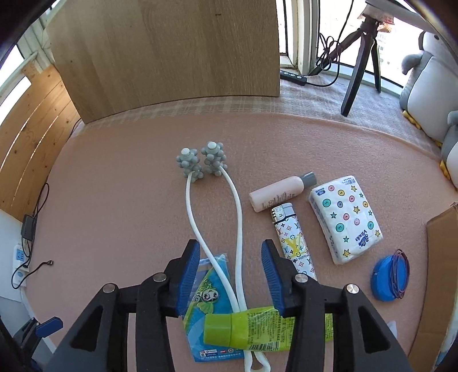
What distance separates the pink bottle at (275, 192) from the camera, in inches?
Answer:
6.4
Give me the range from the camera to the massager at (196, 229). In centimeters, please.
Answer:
17.9
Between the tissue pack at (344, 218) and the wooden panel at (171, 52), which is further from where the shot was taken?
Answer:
wooden panel
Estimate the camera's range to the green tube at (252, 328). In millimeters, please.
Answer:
89
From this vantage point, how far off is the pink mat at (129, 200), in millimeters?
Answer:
214
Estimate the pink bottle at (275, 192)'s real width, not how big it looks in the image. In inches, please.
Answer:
0.8
